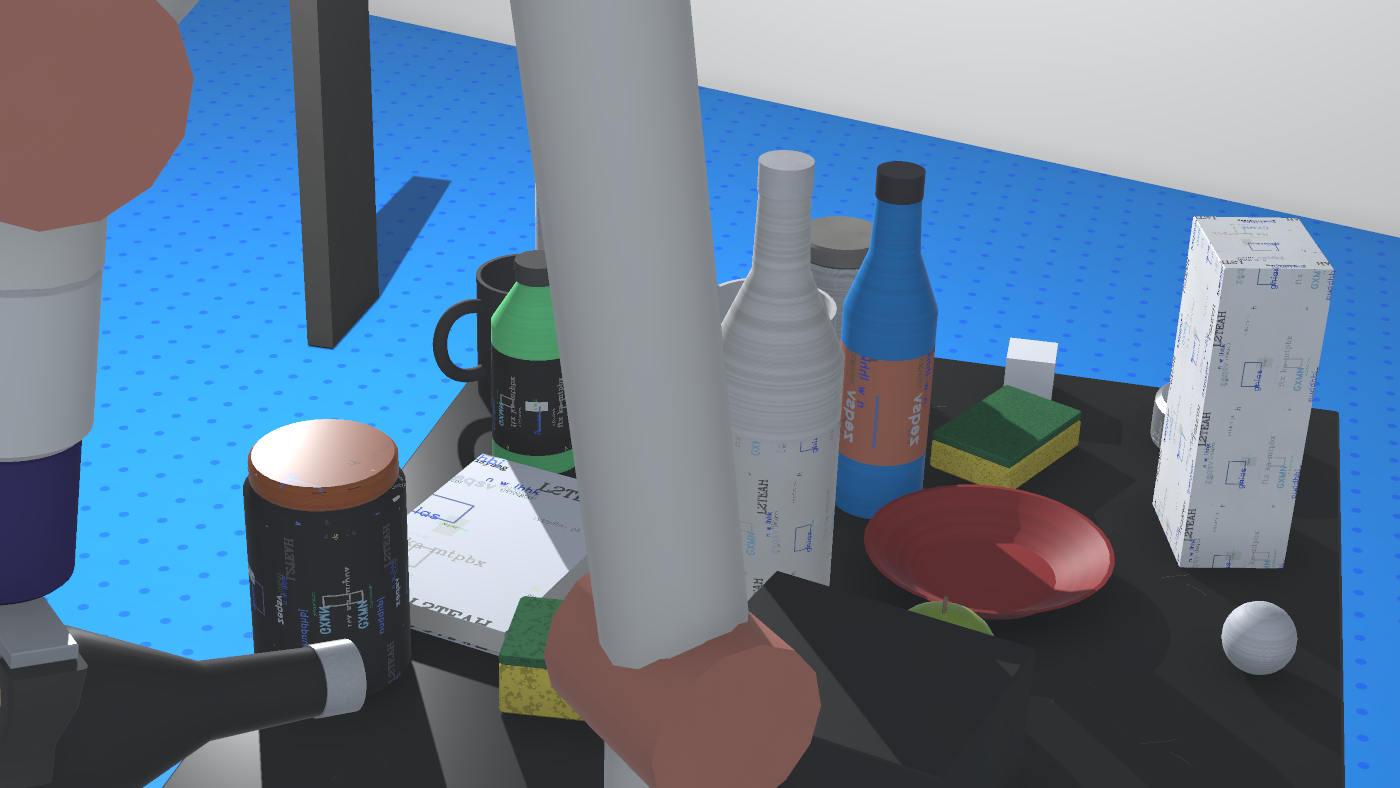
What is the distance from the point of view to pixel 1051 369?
5.273ft

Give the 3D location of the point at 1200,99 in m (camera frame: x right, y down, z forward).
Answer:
(0.852, -0.502, 3.861)

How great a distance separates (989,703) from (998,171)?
9.645 ft

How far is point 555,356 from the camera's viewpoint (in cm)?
147.0

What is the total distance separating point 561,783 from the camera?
1211mm

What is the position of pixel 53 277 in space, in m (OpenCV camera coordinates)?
(-0.213, -0.038, 0.748)

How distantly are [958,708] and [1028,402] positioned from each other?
0.474 meters

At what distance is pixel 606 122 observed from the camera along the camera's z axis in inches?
33.39

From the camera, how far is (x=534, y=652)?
1.252m

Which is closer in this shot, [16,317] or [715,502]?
[16,317]

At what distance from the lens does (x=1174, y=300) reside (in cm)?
353.1

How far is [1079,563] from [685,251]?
0.594 meters

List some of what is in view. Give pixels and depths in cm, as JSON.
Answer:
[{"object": "ball", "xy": [1259, 637], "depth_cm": 130.0}, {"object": "plate", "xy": [989, 549], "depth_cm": 143.4}]

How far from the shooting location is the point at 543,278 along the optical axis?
57.46 inches

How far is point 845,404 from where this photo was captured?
1.448 m

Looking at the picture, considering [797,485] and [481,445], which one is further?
[481,445]

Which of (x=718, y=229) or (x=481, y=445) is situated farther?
(x=718, y=229)

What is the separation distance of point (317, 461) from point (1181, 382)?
55.0cm
